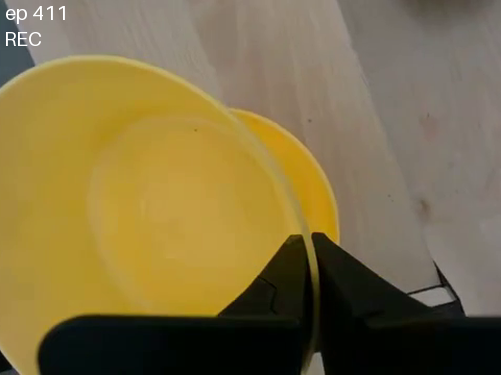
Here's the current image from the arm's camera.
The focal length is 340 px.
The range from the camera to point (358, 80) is 18.4 centimetres.
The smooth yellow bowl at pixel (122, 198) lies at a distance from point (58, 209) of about 2.5 centimetres.
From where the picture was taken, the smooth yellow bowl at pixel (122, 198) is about 14.7 centimetres away.
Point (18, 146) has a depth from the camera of 12.4 centimetres.
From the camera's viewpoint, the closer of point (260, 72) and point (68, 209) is point (68, 209).
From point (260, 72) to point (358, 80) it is 5.7 centimetres.
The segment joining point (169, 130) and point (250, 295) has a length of 8.5 centimetres.
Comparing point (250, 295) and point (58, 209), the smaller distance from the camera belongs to point (250, 295).
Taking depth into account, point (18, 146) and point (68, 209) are 3.2 centimetres apart.
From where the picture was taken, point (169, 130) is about 13.2 centimetres away.
